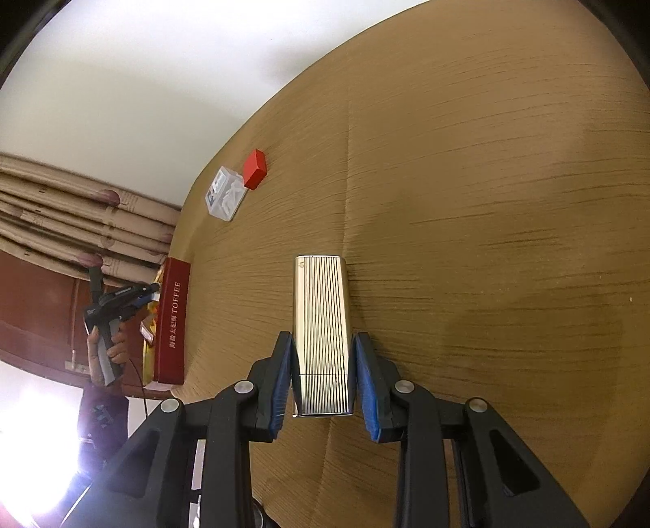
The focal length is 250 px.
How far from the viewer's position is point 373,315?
136 mm

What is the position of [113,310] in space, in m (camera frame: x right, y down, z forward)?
(-0.337, 0.054, 0.285)

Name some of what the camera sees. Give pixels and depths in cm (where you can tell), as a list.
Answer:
- clear plastic box (226, 199)
- ribbed silver metal case (321, 329): 11.8 cm
- brown table (488, 203)
- small red box (255, 175): 28.2 cm

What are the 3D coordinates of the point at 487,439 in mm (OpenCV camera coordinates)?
(46, 46, 48)

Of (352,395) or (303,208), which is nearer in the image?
(352,395)

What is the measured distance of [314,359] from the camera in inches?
4.39

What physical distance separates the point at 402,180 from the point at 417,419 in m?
0.131

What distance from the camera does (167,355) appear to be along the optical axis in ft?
1.107

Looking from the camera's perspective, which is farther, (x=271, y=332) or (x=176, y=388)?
(x=176, y=388)

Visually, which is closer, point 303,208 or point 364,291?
point 364,291

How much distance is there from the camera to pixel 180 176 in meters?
0.780

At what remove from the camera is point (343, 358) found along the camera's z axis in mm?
113

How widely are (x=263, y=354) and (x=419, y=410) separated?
163mm

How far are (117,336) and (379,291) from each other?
41.1 centimetres

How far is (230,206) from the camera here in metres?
0.320

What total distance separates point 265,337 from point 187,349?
0.814ft

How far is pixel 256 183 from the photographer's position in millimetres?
295

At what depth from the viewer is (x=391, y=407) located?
0.072 metres
